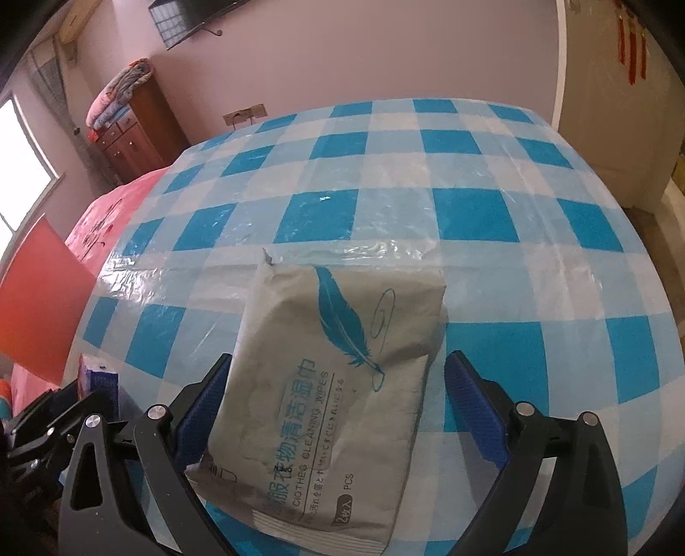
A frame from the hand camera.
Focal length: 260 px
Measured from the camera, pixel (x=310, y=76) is 105.0 centimetres away.
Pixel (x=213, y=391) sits 8.2 centimetres from the camera.
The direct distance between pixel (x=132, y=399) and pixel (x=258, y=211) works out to 18.1 centimetres.
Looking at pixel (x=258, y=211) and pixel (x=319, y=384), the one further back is pixel (x=258, y=211).
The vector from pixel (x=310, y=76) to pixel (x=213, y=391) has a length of 148.1 centimetres.
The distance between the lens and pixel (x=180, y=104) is 128.6 centimetres.
